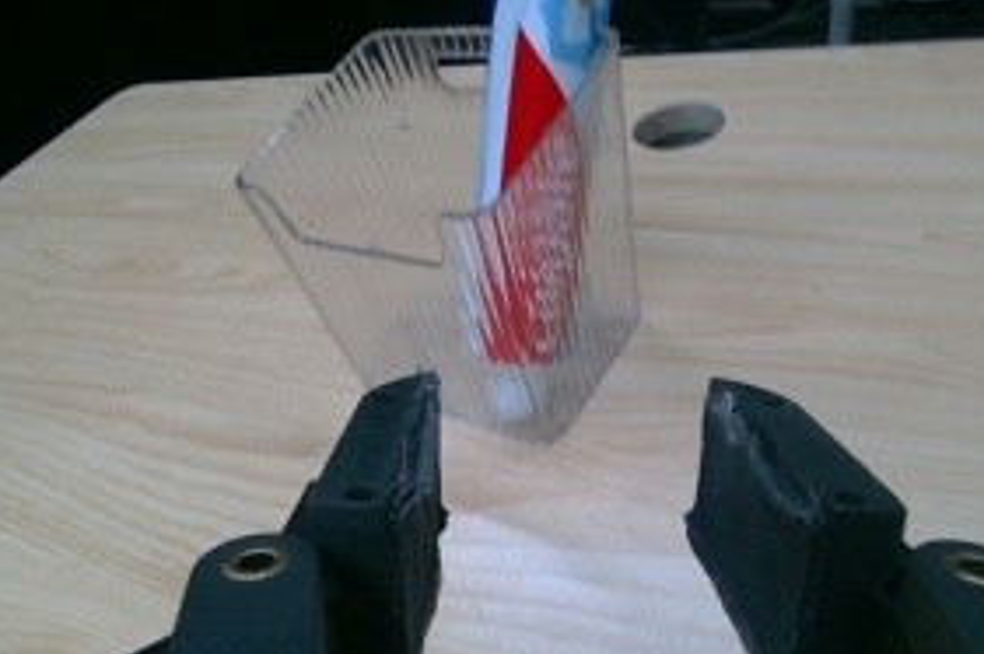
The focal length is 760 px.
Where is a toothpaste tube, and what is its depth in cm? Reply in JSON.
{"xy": [513, 299], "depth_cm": 23.1}
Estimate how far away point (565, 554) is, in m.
0.251
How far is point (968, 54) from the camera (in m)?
0.395
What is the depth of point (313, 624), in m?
0.064
